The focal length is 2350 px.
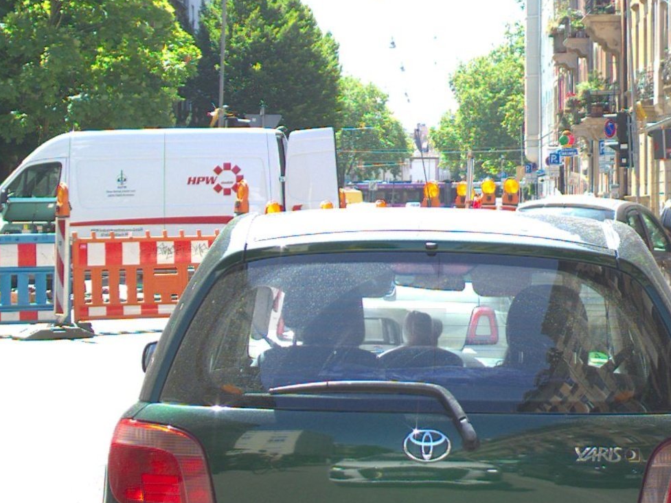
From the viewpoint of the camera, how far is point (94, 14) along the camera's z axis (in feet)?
158

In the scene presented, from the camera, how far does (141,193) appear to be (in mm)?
38066

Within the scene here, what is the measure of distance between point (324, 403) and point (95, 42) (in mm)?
40894

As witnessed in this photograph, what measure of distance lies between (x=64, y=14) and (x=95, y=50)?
280 cm

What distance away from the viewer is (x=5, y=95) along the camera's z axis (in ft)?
155

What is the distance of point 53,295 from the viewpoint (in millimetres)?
31347

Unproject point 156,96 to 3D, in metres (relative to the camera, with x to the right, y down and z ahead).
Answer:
(-3.54, -3.06, 46.99)

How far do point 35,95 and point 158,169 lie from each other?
810 centimetres

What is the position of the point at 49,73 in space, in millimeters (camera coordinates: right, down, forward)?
(-5544, -3443, 45898)

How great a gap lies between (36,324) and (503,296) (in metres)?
20.6

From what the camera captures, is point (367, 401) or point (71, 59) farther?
point (71, 59)

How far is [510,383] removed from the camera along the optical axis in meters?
6.19

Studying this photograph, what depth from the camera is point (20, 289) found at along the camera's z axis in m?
31.3

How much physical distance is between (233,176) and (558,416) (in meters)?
32.7

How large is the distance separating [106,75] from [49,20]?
120 inches

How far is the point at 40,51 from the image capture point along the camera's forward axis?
151 ft

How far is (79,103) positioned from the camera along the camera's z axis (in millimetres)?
46836

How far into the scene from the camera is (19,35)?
45922 mm

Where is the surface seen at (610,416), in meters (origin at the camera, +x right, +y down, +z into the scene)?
(0.63, 0.37, 5.33)
